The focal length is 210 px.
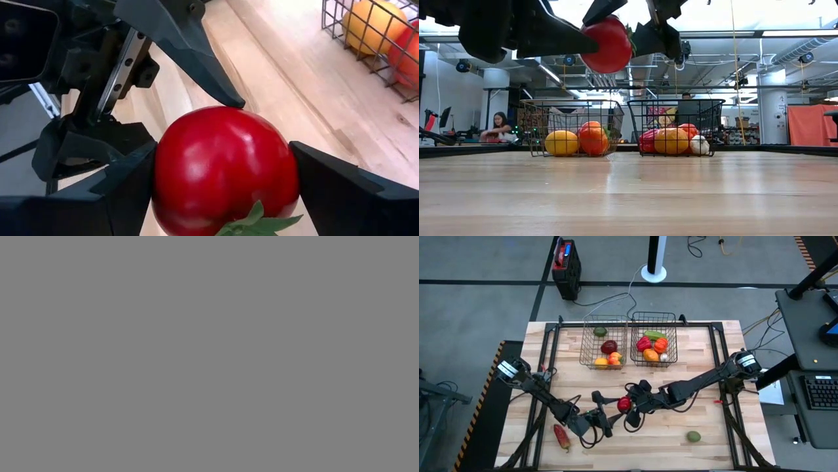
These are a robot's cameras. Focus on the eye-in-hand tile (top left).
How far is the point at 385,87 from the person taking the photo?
0.842ft

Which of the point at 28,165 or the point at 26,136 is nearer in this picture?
the point at 28,165

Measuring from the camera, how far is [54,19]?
0.389ft

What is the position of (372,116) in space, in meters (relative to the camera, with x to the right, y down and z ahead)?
(0.190, 0.000, 0.245)

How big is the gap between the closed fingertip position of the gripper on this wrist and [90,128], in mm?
98

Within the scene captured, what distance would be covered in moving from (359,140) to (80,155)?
27.0 centimetres

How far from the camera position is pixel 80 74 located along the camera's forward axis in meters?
0.13

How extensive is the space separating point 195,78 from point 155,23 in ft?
0.11

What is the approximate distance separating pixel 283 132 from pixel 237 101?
18.2 cm

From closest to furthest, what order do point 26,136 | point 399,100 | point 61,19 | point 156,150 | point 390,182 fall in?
point 390,182
point 156,150
point 61,19
point 399,100
point 26,136

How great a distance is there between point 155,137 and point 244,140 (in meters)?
0.25

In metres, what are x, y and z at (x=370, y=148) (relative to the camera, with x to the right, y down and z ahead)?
(0.176, 0.034, 0.230)

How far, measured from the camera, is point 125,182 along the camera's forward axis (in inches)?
2.74

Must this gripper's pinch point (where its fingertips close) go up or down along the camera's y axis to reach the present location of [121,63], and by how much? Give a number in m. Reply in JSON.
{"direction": "up", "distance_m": 0.054}

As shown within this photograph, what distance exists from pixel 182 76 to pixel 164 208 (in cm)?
29.5

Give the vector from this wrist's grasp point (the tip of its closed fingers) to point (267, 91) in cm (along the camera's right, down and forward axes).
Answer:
(7.1, -5.4, 19.0)

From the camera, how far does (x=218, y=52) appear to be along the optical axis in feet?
1.18

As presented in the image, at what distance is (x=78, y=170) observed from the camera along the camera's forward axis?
167mm

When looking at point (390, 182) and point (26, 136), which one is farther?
point (26, 136)

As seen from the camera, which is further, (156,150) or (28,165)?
(28,165)

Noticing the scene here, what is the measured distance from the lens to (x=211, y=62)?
4.32 inches

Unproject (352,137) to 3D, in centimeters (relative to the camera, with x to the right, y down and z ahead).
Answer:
(16.4, 2.3, 24.0)

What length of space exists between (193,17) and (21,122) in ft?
1.50

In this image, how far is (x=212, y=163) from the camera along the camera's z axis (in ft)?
0.25

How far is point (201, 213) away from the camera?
0.07 m

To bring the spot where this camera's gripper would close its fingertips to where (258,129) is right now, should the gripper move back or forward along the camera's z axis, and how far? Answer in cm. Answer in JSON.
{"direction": "back", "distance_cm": 2.4}

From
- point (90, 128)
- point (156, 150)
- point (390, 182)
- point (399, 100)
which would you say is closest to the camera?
point (390, 182)
